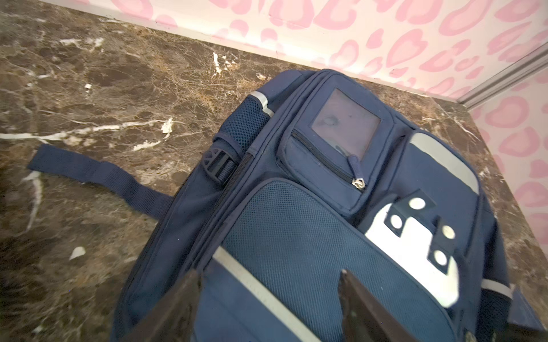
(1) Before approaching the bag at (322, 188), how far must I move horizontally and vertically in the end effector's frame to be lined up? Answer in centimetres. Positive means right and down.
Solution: (6.2, 2.1)
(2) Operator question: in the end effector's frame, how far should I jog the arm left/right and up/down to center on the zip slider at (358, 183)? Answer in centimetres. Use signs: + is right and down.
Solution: (10.8, 2.4)
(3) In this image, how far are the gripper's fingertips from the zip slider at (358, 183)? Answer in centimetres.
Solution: 17.1
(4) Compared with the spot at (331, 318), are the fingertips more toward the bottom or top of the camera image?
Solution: top
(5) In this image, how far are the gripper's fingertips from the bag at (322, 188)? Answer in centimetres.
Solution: 13.2
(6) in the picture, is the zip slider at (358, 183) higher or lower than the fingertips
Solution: higher
